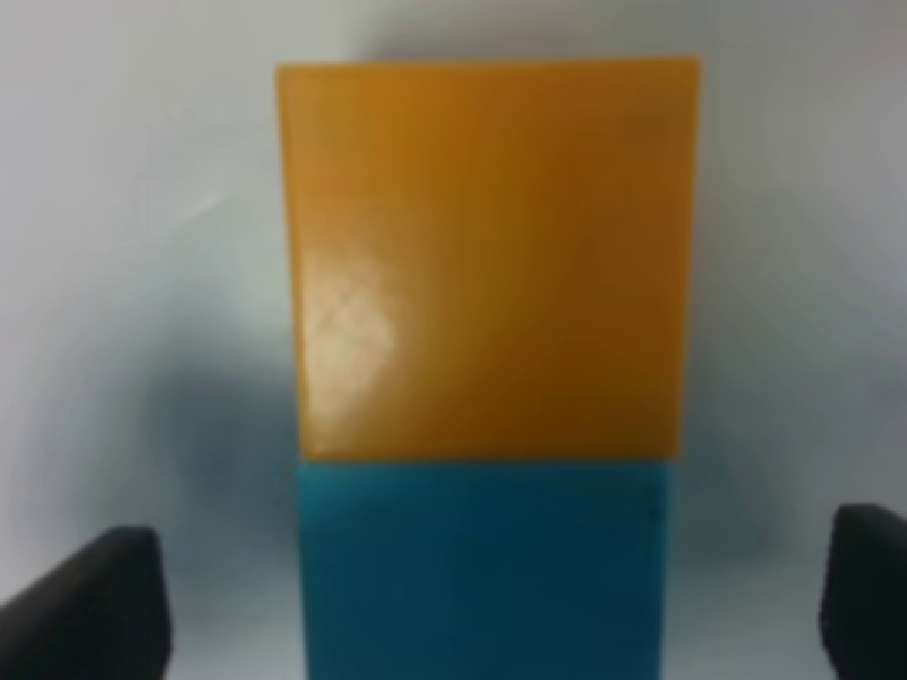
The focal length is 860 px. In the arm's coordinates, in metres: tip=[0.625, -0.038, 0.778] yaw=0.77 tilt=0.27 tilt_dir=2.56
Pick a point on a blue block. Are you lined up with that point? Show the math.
Blue block: at (482, 568)
Going straight down, the gripper lands at: (474, 555)
Error right in the image ≈ 0.001 m
Error up in the image ≈ 0.004 m
Image right, in the arm's axes = (cos(yaw), sin(yaw)) = (cos(0.77), sin(0.77)) = (0.718, 0.696)
Image up, in the arm's axes = (-sin(yaw), cos(yaw)) = (-0.696, 0.718)
Move = error right × image right + error up × image up = 0.001 × (0.718, 0.696) + 0.004 × (-0.696, 0.718) = (-0.002, 0.004) m
Goal = tip + move = (0.625, -0.038) + (-0.002, 0.004) = (0.623, -0.034) m
Distance to move = √((-0.002)² + 0.004²) = 0.004 m
Lined up (within 0.02 m)? 0.004 < 0.02, so yes
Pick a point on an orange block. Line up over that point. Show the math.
Orange block: at (489, 255)
Going straight down, the gripper lands at: (474, 555)
Error right in the image ≈ 0.001 m
Error up in the image ≈ 0.042 m
Image right, in the arm's axes = (cos(yaw), sin(yaw)) = (cos(0.77), sin(0.77)) = (0.718, 0.696)
Image up, in the arm's axes = (-sin(yaw), cos(yaw)) = (-0.696, 0.718)
Move = error right × image right + error up × image up = 0.001 × (0.718, 0.696) + 0.042 × (-0.696, 0.718) = (-0.029, 0.031) m
Goal = tip + move = (0.625, -0.038) + (-0.029, 0.031) = (0.596, -0.007) m
Distance to move = √((-0.029)² + 0.031²) = 0.042 m
Lined up before the move (within 0.02 m)? 0.042 ≥ 0.02, so no
